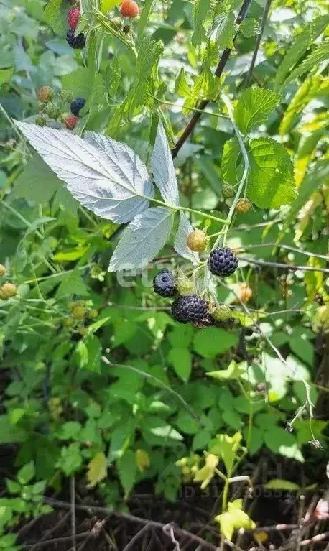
1. So how far away from us is the green leaf at (x=270, y=174) in this picture?
Approximately 36.6 centimeters
2. Camera distance of the cluster of black berries at (x=193, y=302)?
Approximately 34.0 centimeters
3. distance camera the pale silvery leaf underside at (x=95, y=171)
Approximately 33.2 centimeters
4. What's the camera's distance to the yellow-green leaf at (x=97, y=470)?
Approximately 58.9 centimeters
5. The ripe black blackberry at (x=189, y=309): less than 10 centimeters from camera? Reply YES or NO.
NO
6. depth from camera for pixel (x=35, y=439)
Approximately 62.4 centimeters
7. farther from camera: pixel (x=3, y=209) or pixel (x=105, y=210)?
Pixel (x=3, y=209)
8. Camera-to-pixel (x=117, y=196) range?
Approximately 34.0 centimeters
